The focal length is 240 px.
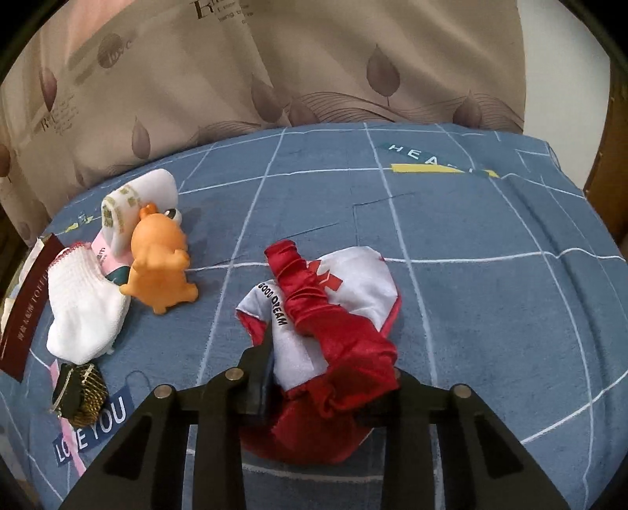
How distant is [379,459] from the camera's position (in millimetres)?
77

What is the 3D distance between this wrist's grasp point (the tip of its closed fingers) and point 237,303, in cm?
5.2

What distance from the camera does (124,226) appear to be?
137 millimetres

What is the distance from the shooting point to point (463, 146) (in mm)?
251

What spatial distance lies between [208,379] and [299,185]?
0.594 ft

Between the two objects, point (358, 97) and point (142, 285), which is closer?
point (142, 285)

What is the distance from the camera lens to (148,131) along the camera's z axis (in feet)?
1.05

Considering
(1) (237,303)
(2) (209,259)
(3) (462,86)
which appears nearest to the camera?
(1) (237,303)

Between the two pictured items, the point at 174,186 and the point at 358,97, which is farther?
the point at 358,97

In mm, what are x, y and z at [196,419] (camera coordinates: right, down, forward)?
(-40, 52, 63)

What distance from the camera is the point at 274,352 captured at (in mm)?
90

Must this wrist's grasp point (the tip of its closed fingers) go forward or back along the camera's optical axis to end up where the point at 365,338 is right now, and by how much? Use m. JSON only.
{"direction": "back", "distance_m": 0.048}

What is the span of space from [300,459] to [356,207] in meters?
0.17

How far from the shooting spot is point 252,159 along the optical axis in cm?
27.8

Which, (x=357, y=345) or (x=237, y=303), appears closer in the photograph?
(x=357, y=345)

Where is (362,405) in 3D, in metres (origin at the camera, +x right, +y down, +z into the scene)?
(0.016, 0.045, 0.068)

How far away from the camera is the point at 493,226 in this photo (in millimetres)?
158

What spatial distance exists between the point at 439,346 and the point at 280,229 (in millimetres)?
137

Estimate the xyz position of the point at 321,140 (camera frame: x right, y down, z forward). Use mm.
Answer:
(11, -164, 287)

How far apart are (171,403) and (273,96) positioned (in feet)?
1.24

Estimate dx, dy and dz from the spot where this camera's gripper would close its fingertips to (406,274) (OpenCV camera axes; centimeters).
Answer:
(5.7, -3.2, 1.4)

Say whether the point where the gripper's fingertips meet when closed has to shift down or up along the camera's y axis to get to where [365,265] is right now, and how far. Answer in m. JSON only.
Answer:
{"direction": "up", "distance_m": 0.037}

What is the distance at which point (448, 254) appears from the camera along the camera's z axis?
5.82 inches

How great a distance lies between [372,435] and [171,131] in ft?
1.60

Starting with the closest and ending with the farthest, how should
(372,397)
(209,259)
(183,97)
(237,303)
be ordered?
1. (372,397)
2. (237,303)
3. (209,259)
4. (183,97)

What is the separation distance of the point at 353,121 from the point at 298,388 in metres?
0.39

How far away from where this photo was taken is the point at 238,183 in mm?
245
